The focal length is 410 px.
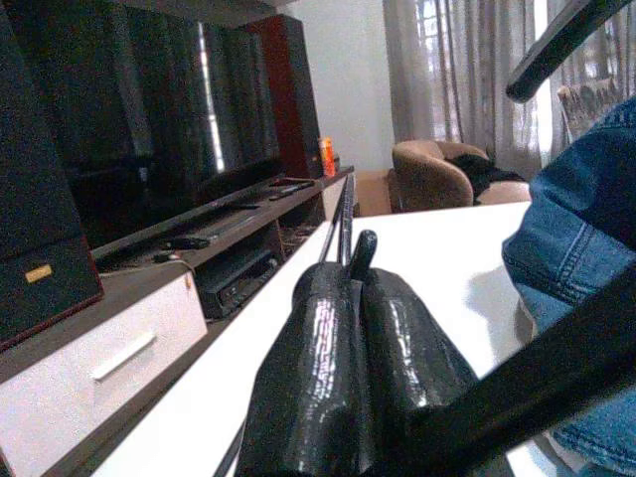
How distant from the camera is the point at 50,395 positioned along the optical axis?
794 millimetres

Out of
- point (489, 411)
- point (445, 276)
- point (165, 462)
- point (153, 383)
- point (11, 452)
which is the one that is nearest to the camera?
point (489, 411)

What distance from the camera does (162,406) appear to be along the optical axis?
36.0 cm

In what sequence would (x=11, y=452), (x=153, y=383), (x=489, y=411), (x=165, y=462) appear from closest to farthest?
1. (x=489, y=411)
2. (x=165, y=462)
3. (x=11, y=452)
4. (x=153, y=383)

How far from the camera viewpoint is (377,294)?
0.080 m

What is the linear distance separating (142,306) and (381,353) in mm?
1048

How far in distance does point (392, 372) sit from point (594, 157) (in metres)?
0.343

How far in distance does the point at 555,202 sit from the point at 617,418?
7.15 inches

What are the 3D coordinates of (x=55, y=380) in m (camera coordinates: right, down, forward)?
(-0.535, 0.285, 0.804)

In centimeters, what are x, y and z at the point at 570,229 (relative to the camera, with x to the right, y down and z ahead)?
(19.2, -0.7, 31.1)

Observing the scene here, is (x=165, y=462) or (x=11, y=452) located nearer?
(x=165, y=462)

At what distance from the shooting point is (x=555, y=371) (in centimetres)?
5.9

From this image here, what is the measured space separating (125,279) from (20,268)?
28.2 centimetres

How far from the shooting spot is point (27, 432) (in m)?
0.755

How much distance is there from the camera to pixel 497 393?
0.064m

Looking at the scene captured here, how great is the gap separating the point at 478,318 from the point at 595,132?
191mm

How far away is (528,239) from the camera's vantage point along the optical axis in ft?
1.050

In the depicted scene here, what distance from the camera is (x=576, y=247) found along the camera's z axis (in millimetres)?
301

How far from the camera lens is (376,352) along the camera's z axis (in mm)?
69

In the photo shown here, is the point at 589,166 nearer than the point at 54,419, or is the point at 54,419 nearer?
the point at 589,166

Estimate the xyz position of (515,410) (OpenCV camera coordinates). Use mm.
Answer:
(29, 26, 62)

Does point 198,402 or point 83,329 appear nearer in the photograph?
point 198,402
